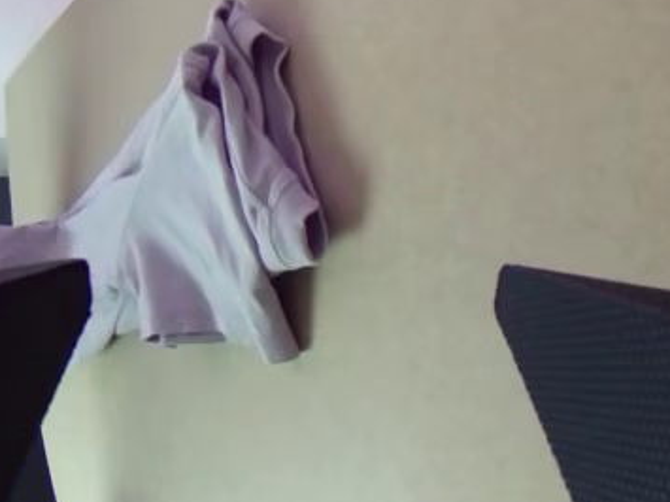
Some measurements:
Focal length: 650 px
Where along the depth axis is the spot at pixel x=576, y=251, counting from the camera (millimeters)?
246 mm

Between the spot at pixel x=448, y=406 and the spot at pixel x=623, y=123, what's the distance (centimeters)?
16 cm

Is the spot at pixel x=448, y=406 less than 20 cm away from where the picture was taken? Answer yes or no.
No

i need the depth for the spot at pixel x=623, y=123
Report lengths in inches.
9 in

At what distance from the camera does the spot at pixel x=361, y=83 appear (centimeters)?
32 cm

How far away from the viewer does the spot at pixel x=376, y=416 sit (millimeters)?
342 mm

